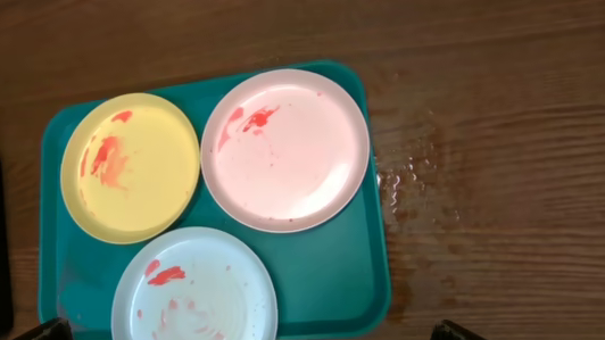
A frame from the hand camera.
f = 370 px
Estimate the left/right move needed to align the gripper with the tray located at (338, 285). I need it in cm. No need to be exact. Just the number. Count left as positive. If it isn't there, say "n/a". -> -9
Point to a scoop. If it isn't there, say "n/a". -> n/a
